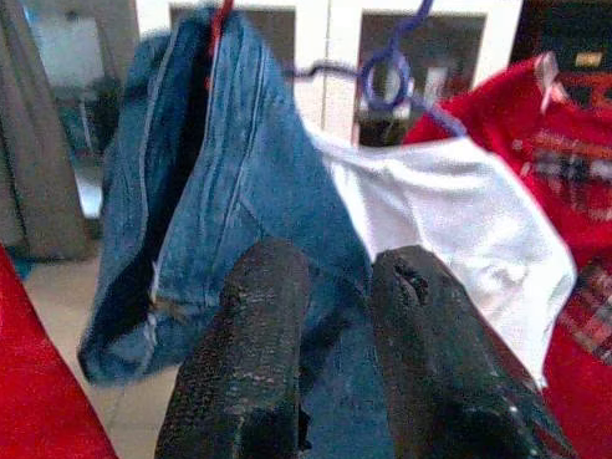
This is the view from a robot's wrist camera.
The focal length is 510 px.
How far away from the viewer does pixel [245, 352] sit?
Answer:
approx. 6.5 cm
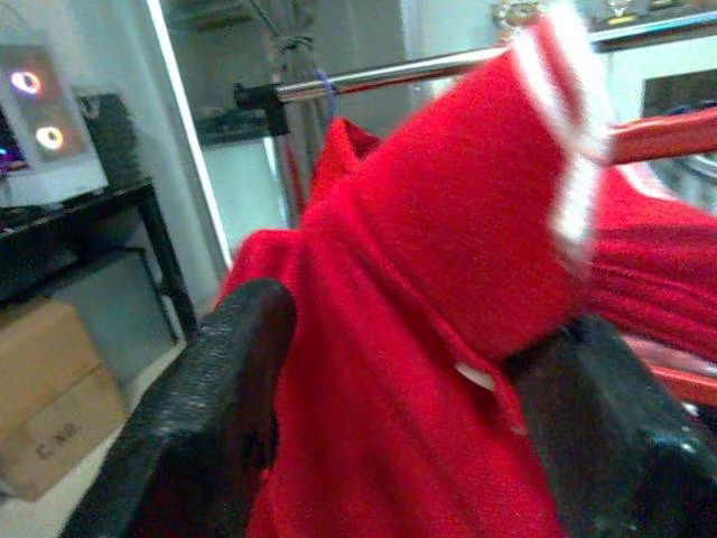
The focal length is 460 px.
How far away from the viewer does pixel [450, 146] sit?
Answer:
approx. 7.8 cm
